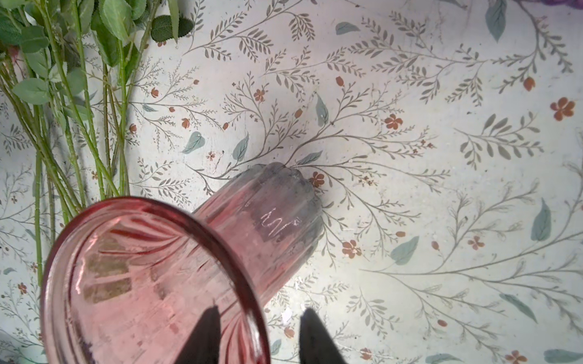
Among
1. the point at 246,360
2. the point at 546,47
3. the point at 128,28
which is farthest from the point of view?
the point at 128,28

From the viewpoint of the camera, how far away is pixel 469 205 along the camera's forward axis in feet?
0.89

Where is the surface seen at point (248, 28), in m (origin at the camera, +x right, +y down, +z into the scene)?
(-0.049, -0.158, 0.288)

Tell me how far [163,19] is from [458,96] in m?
0.32

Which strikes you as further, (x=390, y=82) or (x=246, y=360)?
(x=390, y=82)

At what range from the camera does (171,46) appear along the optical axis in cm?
30.6

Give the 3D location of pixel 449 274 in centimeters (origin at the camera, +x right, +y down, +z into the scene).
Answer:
(14.7, 8.1, 28.1)

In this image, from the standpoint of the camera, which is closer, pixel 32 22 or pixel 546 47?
pixel 546 47

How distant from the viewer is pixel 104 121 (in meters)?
0.33

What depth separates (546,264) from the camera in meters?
0.27

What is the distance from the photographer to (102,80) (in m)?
0.32

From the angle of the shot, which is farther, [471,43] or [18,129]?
[18,129]

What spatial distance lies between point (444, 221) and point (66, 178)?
473 millimetres

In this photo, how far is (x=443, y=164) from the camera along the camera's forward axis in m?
0.27

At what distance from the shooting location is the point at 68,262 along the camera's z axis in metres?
0.10

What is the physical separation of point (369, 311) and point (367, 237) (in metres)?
0.07

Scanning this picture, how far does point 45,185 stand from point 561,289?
606 mm

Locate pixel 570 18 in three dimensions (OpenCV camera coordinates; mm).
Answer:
(223, -125, 244)

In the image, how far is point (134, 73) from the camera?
1.014 feet

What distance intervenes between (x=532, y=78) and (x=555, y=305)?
18.4 cm

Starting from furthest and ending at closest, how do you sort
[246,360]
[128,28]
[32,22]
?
[32,22] → [128,28] → [246,360]

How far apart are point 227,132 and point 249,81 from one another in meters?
0.06

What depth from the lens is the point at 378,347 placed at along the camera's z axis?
0.30m
